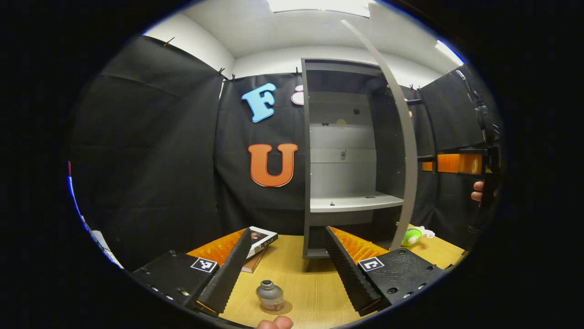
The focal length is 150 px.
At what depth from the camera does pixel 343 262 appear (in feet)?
0.269

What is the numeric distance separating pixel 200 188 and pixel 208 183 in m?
0.073

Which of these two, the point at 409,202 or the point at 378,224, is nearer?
the point at 409,202

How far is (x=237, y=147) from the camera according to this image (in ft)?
2.908

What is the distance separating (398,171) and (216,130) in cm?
106.2

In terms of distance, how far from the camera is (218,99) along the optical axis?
88.7cm

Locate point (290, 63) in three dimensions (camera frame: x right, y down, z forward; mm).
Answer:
(-6, -1318, 1268)

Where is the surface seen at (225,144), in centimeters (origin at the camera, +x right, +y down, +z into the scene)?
(-42.9, -16.1, 87.6)

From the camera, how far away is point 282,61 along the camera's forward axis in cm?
127.9

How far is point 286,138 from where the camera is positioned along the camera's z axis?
34.84 inches

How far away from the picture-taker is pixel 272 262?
0.503 metres

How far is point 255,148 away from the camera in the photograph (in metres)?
0.884

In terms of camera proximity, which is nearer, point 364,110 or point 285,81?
point 364,110

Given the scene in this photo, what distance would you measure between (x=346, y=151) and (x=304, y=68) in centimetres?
45.9

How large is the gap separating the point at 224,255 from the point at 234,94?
1185 millimetres

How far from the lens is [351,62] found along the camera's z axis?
41.3 cm

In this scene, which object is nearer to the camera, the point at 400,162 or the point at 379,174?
the point at 400,162

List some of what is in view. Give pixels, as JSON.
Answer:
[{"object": "table", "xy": [315, 292]}, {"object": "bottle", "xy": [270, 296]}]
